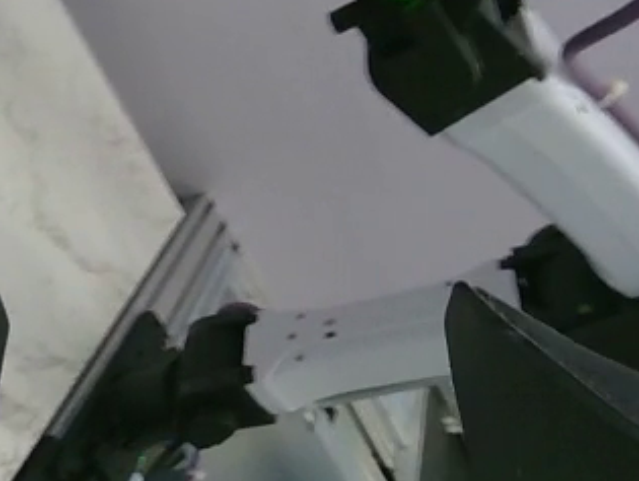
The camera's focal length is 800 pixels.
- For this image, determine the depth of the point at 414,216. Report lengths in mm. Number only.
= 876
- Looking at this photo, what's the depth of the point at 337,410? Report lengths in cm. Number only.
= 104
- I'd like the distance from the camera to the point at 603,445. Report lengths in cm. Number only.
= 9
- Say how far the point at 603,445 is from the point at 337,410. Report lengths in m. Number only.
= 0.97
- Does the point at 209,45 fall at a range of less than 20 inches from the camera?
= no
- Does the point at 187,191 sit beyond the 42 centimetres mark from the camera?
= yes
